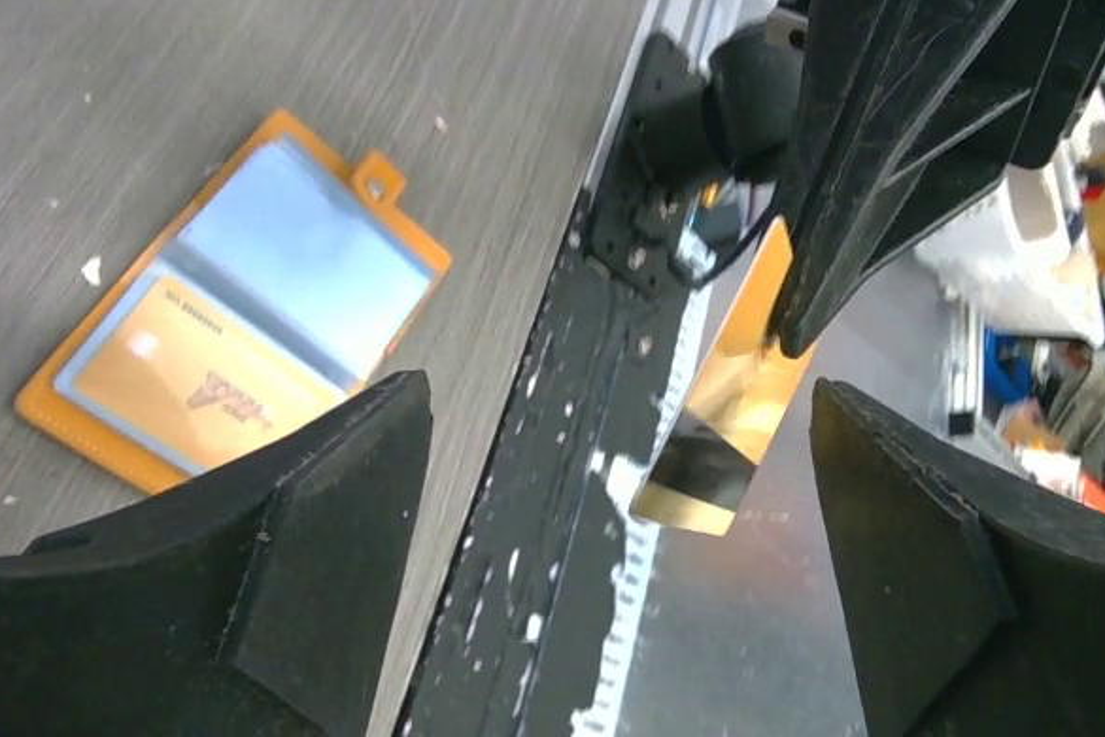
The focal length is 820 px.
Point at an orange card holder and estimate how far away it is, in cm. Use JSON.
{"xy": [193, 369], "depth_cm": 30.8}
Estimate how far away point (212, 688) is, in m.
0.072
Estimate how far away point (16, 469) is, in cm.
27.1
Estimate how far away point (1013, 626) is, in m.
0.071
